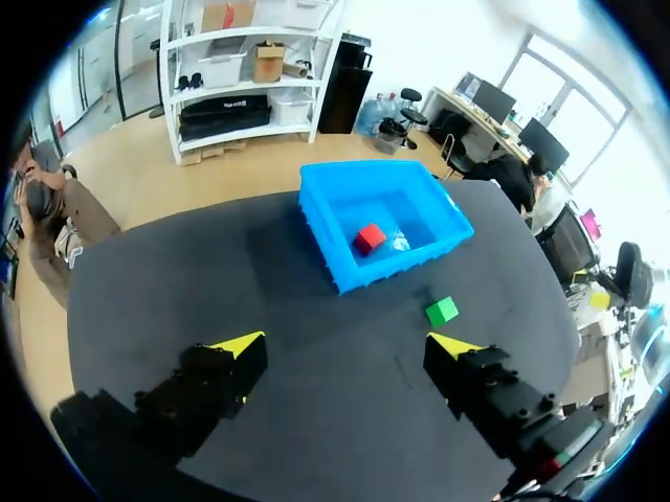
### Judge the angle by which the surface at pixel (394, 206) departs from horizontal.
3°

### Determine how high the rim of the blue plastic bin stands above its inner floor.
7 cm

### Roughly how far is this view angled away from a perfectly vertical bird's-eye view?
35°

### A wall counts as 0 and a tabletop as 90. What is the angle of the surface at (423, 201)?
2°

